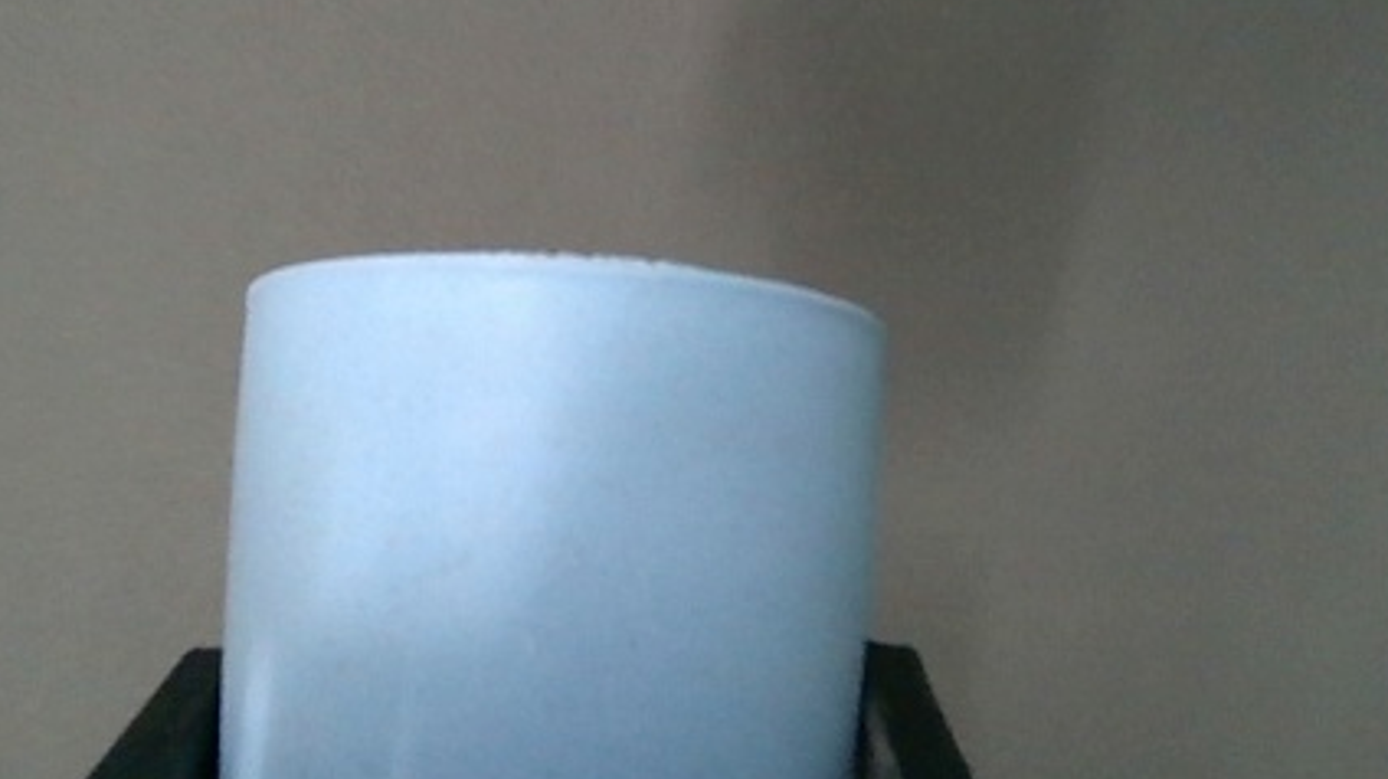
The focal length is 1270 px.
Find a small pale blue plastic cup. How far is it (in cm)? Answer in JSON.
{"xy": [551, 541], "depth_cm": 11.0}
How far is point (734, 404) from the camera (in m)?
0.115
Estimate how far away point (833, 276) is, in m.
0.320
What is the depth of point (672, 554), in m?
0.112
